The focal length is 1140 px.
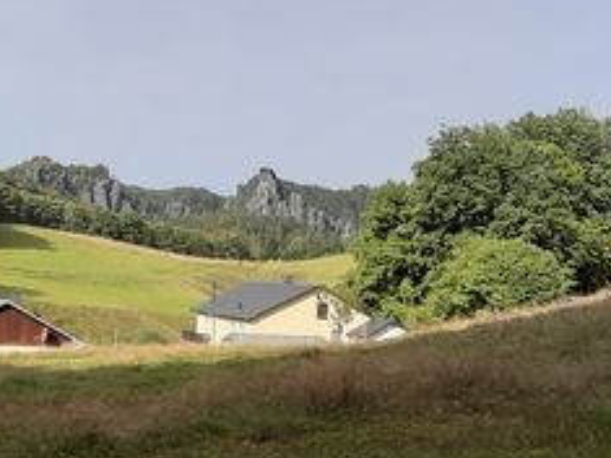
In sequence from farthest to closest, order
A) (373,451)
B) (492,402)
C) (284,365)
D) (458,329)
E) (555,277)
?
(555,277) > (458,329) > (284,365) > (492,402) > (373,451)

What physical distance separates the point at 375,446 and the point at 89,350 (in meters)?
36.7

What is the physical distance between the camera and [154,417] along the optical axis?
25.5 m

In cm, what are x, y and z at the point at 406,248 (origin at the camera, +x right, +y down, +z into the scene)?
(604, 120, 7129)

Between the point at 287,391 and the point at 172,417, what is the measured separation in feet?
10.4

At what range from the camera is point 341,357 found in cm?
3390

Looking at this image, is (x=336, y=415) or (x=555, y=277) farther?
(x=555, y=277)

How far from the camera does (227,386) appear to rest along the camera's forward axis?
28992mm

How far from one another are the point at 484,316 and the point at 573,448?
88.4 ft

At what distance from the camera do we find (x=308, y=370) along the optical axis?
29694 millimetres

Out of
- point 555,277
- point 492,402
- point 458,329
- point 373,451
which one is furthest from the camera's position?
point 555,277

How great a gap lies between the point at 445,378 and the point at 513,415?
3102mm

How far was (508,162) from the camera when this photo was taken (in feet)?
240

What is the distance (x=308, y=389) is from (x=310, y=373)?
6.18 ft

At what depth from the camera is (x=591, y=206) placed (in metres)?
81.1

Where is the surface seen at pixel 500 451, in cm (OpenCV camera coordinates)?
(358, 416, 2208)

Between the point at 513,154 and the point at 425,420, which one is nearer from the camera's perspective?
the point at 425,420

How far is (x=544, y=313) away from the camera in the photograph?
43053mm

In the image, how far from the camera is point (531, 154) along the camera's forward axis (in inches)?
3003

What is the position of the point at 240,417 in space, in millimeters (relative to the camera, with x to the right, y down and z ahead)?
(-1449, 4201, 25450)

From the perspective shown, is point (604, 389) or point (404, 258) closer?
point (604, 389)

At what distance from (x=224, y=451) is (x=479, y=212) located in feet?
167

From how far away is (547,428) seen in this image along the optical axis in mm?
23933
